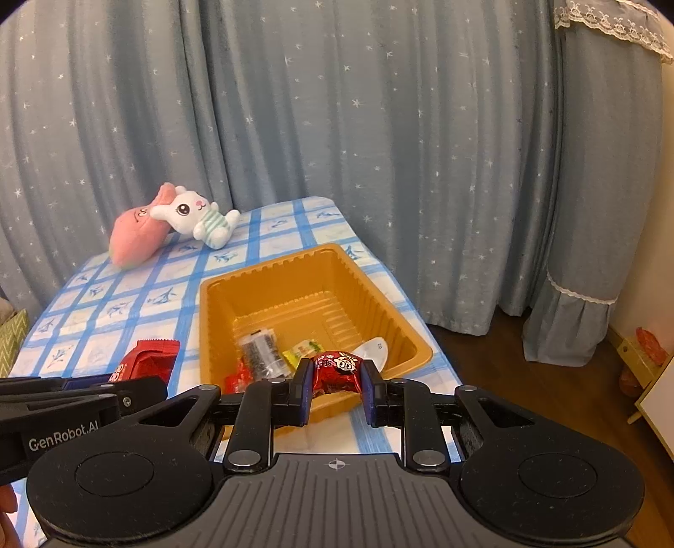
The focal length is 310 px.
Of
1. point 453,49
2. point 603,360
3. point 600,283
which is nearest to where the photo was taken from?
point 453,49

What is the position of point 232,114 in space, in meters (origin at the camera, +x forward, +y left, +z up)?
(0.721, 0.278, 0.476)

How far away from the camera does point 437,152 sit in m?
0.947

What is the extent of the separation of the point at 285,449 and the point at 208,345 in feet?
0.447

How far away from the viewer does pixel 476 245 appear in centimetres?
109.6

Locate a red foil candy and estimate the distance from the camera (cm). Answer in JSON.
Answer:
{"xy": [337, 371], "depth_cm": 13.2}

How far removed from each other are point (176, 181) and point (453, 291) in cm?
109.7

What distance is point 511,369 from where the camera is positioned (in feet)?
3.816

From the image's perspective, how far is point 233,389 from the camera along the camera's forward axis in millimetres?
285

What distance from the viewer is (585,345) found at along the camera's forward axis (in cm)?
100.3

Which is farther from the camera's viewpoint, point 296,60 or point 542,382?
point 542,382

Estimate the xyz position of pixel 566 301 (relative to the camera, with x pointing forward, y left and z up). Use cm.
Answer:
(95.9, -86.8, -3.6)

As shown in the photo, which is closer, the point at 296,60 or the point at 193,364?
the point at 193,364

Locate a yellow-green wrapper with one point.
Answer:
[303, 350]

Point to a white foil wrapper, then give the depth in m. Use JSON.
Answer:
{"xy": [373, 348], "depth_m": 0.264}

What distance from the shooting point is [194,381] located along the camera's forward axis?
0.356 metres

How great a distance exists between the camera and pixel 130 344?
0.424m

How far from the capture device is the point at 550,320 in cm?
104.1

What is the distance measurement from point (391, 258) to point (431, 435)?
102.6cm

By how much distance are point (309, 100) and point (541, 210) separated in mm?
960
